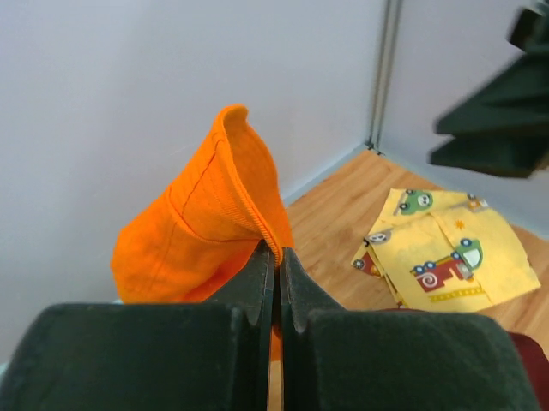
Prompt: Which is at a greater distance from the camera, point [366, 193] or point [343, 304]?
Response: point [366, 193]

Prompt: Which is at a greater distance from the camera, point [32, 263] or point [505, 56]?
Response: point [505, 56]

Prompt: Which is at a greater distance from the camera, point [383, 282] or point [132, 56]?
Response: point [383, 282]

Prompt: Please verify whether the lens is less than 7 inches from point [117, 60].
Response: Nope

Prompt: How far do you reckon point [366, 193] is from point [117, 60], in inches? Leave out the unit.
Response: 21.3

